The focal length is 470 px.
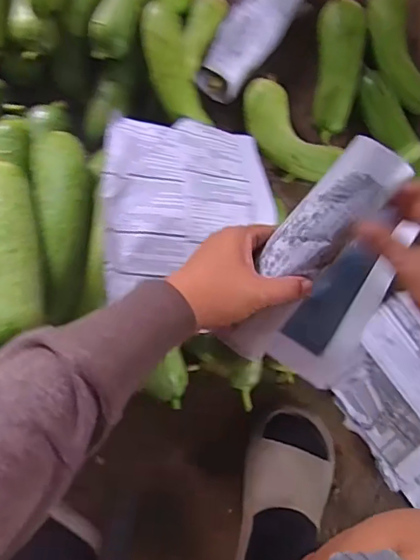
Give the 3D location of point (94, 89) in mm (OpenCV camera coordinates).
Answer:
(-140, -232, 587)

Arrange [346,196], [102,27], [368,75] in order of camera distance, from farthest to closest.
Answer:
[368,75] > [102,27] > [346,196]

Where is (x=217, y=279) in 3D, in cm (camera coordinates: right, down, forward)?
(0.6, -0.1, 34.4)

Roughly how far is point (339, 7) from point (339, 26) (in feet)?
0.082

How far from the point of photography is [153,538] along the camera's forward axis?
58.6cm

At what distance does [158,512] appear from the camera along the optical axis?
597 millimetres

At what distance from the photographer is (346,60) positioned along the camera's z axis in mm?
604

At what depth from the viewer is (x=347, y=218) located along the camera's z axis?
0.358 m

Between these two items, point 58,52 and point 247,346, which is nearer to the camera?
point 247,346

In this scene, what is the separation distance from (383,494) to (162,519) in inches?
11.37

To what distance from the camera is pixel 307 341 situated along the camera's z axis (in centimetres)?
42.4

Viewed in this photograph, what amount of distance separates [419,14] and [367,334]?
44.9 centimetres

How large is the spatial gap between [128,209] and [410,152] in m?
0.269

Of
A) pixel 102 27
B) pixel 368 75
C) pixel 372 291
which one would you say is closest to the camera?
pixel 372 291

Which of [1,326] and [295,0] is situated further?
[295,0]

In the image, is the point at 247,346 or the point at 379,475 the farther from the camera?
the point at 379,475

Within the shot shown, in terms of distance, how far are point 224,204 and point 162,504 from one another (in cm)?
38.4

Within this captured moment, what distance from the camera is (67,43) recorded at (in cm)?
57.8

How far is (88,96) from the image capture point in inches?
23.17

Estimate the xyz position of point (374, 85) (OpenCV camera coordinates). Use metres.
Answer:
(0.211, -0.249, 0.607)

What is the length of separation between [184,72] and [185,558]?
23.61 inches

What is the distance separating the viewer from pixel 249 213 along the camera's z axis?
1.742 ft

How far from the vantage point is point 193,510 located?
0.598m
